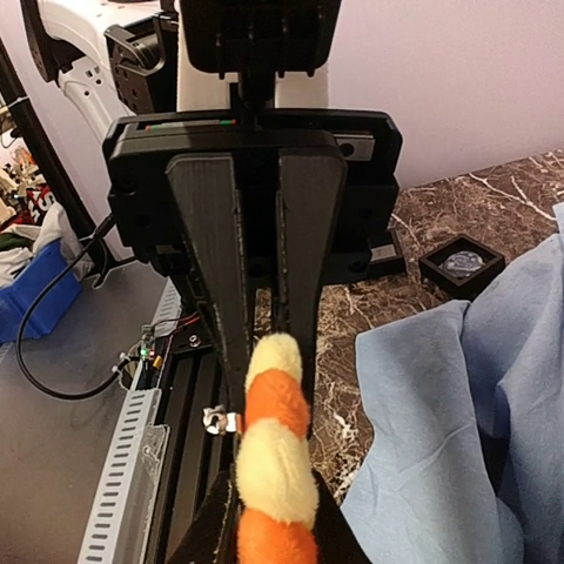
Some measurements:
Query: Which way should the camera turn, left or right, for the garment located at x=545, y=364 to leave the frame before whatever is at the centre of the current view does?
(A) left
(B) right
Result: (A) left
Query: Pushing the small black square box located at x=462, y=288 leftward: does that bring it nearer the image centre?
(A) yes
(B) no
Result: (A) yes
